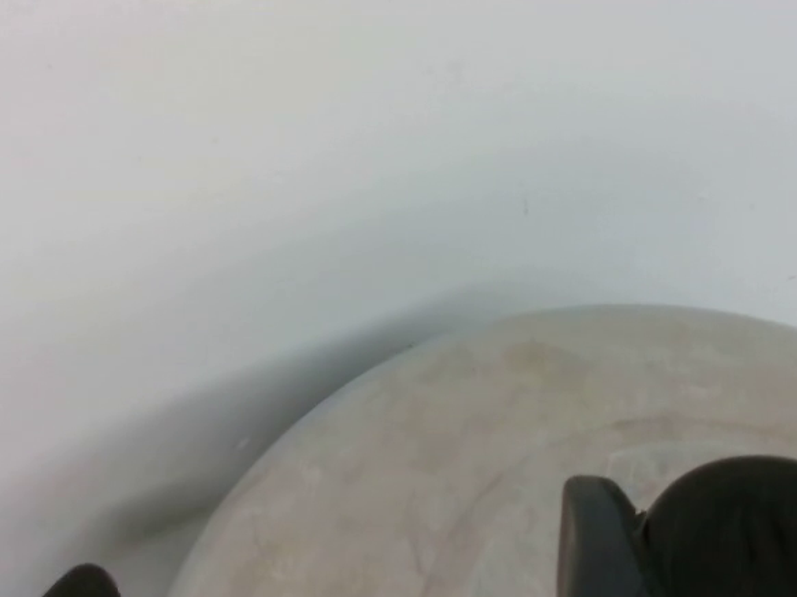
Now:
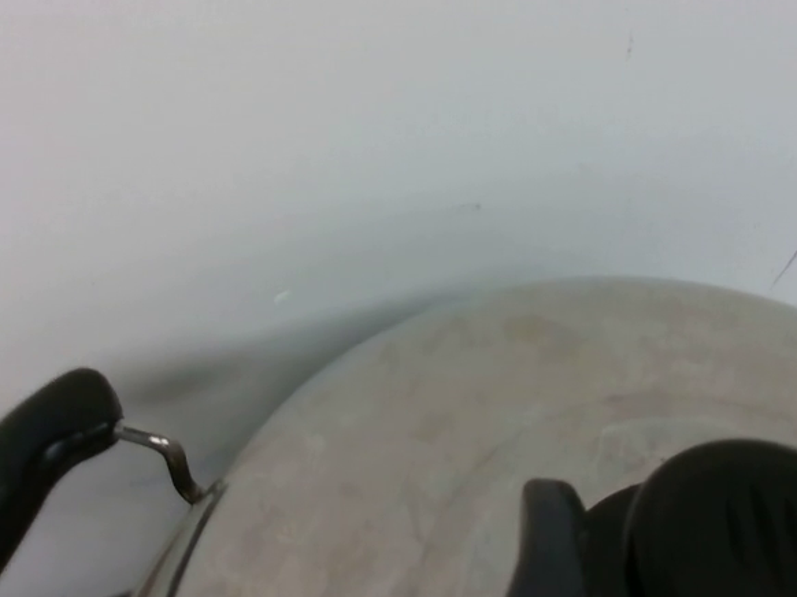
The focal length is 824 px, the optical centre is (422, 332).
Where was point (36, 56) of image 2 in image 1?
[16, 314]
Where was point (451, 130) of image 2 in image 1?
[387, 299]
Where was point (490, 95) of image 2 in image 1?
[418, 267]
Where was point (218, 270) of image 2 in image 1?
[193, 439]
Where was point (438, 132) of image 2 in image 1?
[376, 302]
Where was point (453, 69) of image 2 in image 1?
[382, 255]
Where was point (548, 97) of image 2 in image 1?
[470, 260]
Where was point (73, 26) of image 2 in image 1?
[46, 287]
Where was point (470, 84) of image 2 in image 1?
[398, 263]
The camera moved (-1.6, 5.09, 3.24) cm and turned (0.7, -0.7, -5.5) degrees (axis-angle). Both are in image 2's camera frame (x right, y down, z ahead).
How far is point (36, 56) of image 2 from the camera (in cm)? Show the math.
In image 1: (16, 314)
Lens distortion: small
With the camera's turn undone = (16, 314) rotated by (-0.7, 0.7, 5.5) degrees = (32, 286)
Disparity in y = 286 − 56 = 230 px
Pixels from centre = 286 − 332 = -46 px
Depth = (focal length × move down − pixels from centre × move ahead) / disparity = (824 × 5.09 − (-46) × 3.24) / 230 = (4194.16 − (-149.04)) / 230 = 4343.2 / 230 = 18.9 cm
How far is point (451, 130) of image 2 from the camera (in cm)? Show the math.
In image 1: (387, 299)
Lens distortion: small
With the camera's turn undone = (387, 299) rotated by (-0.7, 0.7, 5.5) degrees = (400, 306)
Disparity in y = 306 − 130 = 176 px
Pixels from centre = 306 − 332 = -26 px
Depth = (focal length × move down − pixels from centre × move ahead) / disparity = (824 × 5.09 − (-26) × 3.24) / 176 = (4194.16 − (-84.24)) / 176 = 4278.4 / 176 = 24.3 cm
